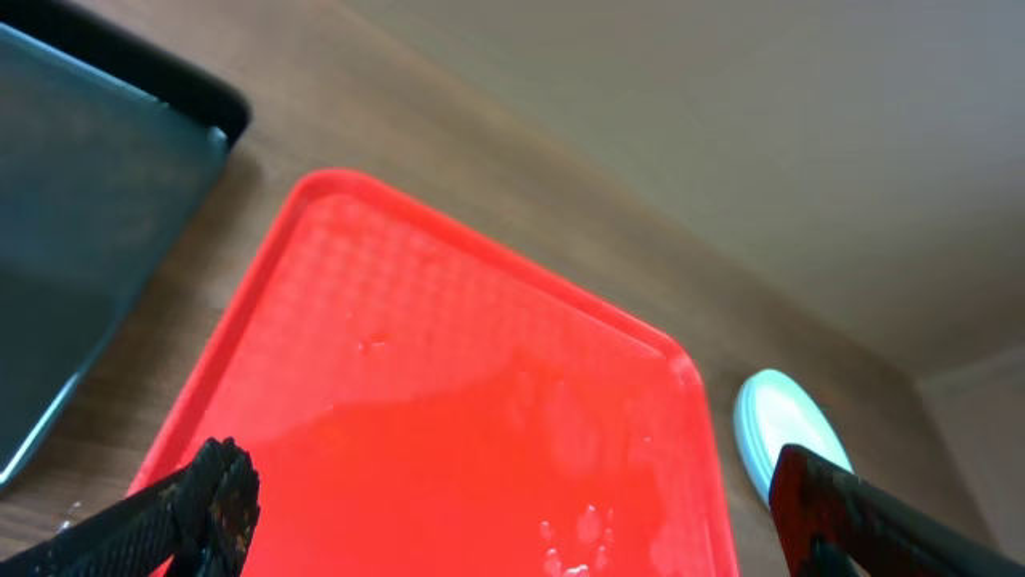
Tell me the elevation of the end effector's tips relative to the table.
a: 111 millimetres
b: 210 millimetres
b
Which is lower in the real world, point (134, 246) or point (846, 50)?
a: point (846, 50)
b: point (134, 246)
b
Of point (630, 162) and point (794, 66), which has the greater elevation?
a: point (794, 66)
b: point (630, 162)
a
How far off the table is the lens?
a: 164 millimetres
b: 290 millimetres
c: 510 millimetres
b
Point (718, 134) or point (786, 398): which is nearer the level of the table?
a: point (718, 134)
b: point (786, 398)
b
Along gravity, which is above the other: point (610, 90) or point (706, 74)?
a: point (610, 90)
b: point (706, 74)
b
